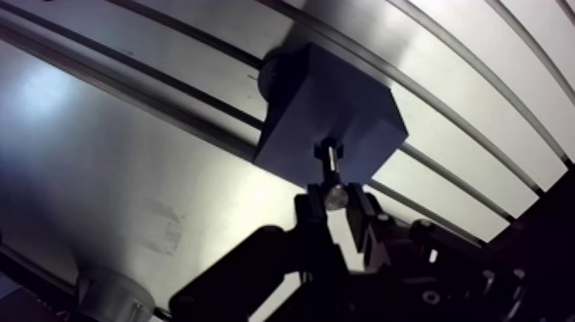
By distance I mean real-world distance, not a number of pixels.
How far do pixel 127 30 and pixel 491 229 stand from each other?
439mm

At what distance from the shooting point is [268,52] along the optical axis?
242 mm

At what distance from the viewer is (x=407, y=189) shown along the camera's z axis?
307 millimetres

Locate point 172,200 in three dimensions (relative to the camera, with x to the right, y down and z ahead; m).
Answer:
(-0.110, 0.039, 0.341)

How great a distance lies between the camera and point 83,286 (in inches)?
17.46

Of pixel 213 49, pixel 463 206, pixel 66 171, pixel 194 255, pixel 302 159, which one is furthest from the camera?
pixel 194 255

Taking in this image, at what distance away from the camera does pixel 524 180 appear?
28.9 cm

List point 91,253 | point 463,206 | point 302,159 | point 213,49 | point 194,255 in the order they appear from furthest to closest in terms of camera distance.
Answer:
1. point 91,253
2. point 194,255
3. point 463,206
4. point 213,49
5. point 302,159

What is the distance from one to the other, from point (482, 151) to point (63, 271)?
67.8 cm

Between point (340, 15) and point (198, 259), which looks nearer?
point (340, 15)

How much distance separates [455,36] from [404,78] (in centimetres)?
5.6

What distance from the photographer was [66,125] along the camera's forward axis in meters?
0.294

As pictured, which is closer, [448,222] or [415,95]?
[415,95]

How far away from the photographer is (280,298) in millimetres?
432

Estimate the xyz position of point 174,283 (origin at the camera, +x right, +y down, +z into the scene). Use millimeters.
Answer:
(-150, 178, 450)

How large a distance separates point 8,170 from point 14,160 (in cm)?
3.7

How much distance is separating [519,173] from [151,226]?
0.429 metres

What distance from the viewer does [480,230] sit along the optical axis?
333mm

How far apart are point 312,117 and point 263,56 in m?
0.081

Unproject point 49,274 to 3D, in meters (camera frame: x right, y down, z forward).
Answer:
(-0.465, 0.227, 0.531)

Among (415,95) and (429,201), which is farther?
(429,201)

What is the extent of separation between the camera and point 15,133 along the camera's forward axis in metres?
0.310

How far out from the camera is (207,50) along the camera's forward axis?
24.6 cm
